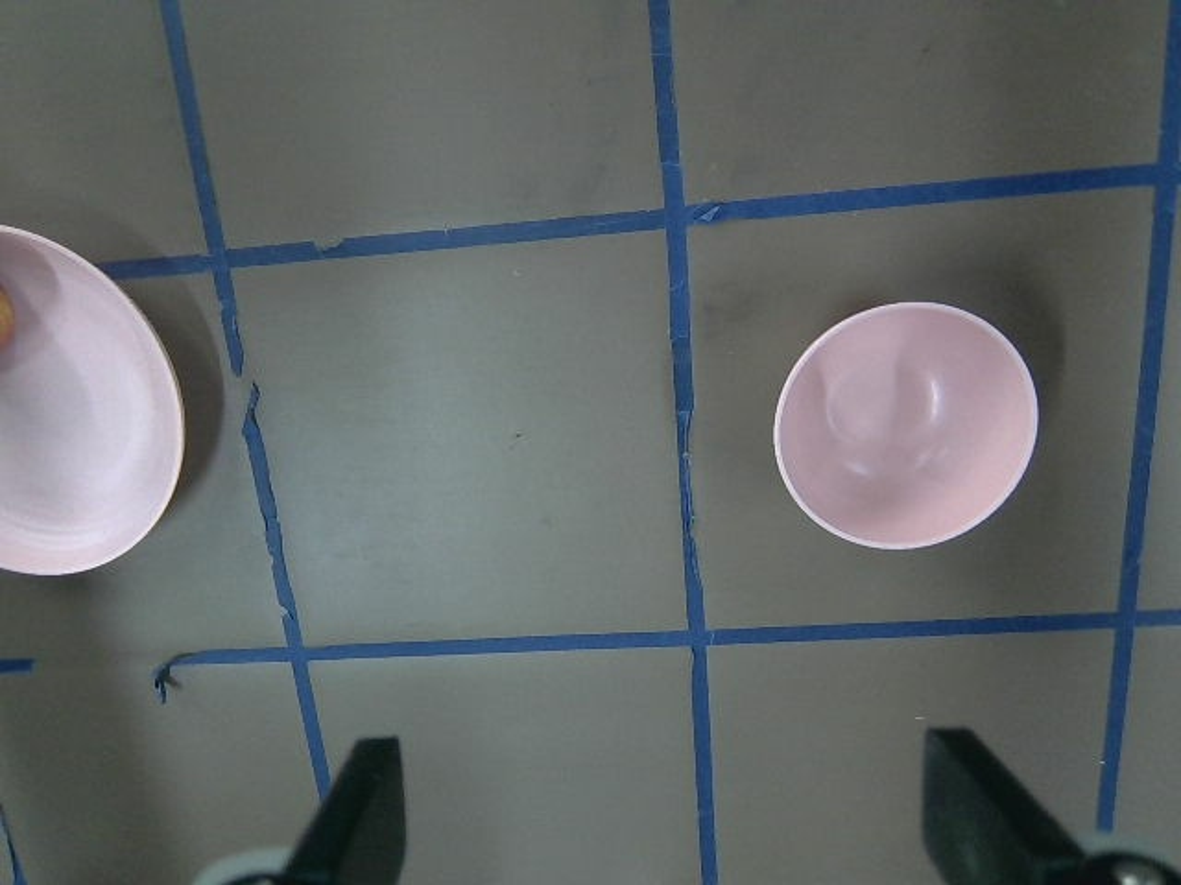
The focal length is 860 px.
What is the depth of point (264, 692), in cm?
53.3
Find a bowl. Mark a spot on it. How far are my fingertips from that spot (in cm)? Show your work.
Where the fingertips would meet: at (658, 753), depth ≈ 16.0 cm
Bowl: at (903, 424), depth ≈ 44.7 cm
Ahead = object depth - fingertip depth = 44.7 - 16.0 = 28.7 cm
Right of the fingertips ≈ 15.0 cm
Down from the fingertips ≈ -6.9 cm
Distance = √(ahead² + right² + down²) = √(28.7² + 15.0² + (-6.9)²) = 33.1 cm
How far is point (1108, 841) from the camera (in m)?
0.514
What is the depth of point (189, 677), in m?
0.534
